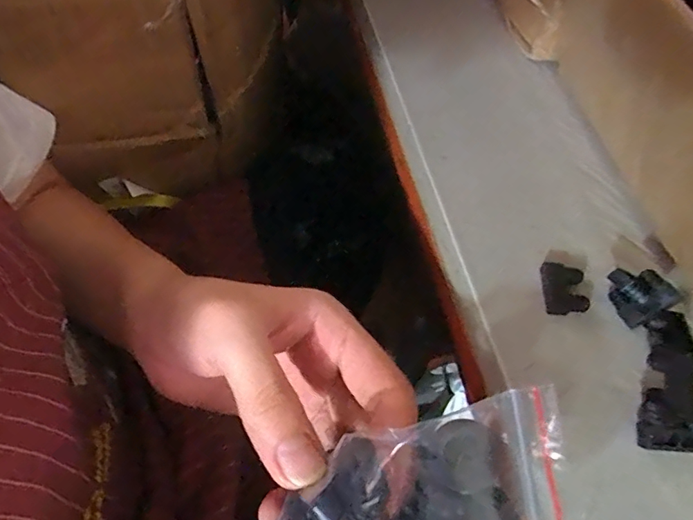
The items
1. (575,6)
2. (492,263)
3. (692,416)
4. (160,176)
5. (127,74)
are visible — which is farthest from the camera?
(160,176)

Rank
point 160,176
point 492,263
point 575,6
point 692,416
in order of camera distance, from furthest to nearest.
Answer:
point 160,176
point 575,6
point 492,263
point 692,416

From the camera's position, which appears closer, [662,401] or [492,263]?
[662,401]

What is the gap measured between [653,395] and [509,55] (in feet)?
0.89

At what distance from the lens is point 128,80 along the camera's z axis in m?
0.34

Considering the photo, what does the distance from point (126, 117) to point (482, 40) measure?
0.967ft

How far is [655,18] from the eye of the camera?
200 mm

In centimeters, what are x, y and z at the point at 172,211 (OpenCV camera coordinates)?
(-16.0, -4.5, 43.6)

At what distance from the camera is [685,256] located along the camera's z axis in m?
0.23

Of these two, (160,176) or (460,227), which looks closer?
(460,227)

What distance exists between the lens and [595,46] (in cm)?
27.3

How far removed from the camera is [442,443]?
0.16 meters

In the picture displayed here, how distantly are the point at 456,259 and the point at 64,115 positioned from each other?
0.29 metres

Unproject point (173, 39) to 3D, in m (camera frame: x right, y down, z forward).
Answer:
(-0.121, -0.155, 0.333)

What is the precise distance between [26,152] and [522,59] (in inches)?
13.75

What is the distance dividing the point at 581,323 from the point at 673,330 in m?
0.04

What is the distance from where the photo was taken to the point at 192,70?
0.35 m

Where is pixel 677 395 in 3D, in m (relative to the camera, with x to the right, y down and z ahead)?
(0.139, 0.057, 0.199)

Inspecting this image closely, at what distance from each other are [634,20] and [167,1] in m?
0.28

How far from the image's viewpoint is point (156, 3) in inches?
12.33

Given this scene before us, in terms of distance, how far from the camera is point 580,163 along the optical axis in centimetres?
28.6

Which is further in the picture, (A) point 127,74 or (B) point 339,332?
(A) point 127,74

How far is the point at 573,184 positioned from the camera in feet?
0.91
